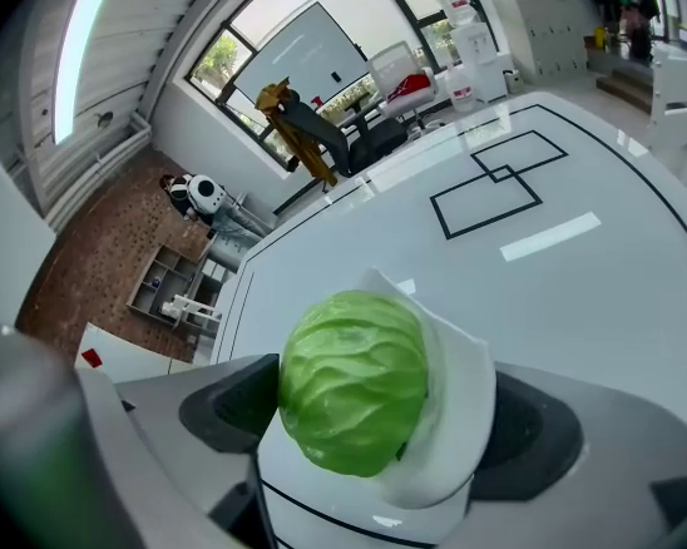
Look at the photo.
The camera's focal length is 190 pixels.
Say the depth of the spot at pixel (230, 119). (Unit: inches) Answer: about 54.2 inches
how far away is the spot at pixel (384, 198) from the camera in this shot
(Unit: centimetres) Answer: about 23.8 centimetres
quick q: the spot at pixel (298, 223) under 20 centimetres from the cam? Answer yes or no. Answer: no
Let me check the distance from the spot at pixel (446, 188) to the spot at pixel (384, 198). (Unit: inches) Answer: about 3.3 inches
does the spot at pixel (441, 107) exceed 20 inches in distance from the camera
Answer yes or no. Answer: yes
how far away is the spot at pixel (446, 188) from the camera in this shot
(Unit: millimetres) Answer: about 182 millimetres
